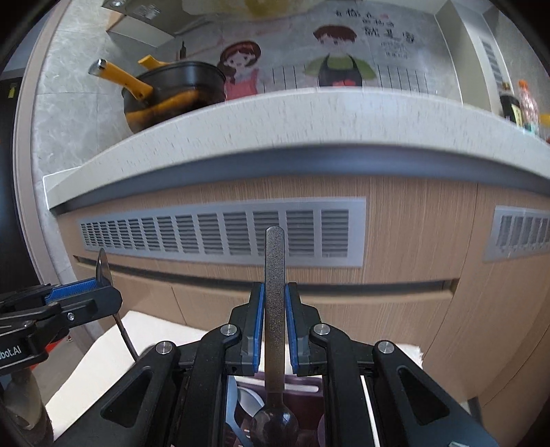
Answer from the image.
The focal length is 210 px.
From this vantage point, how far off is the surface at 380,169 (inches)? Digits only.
7.3
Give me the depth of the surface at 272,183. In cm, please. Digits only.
21.8
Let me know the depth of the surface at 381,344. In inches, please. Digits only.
2.6
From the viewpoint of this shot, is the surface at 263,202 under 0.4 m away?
Yes.
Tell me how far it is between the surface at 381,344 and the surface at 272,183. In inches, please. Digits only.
7.3
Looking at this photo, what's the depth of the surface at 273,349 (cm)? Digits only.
10.7
